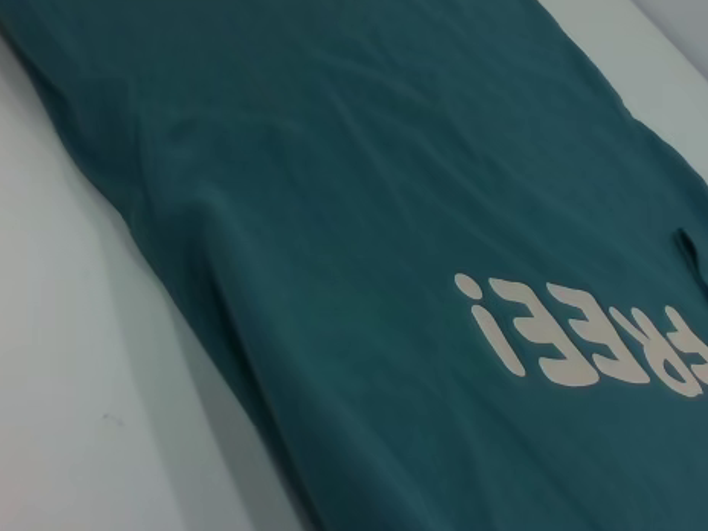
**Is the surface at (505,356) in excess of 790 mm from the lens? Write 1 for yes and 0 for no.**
0

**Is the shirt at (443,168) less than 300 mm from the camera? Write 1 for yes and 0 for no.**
0

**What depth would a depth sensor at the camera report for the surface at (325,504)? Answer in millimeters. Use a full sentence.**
The camera is separated from the surface at (325,504) by 218 mm.

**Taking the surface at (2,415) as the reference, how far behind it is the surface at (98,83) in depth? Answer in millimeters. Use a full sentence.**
The range offset of the surface at (98,83) beyond the surface at (2,415) is 113 mm.

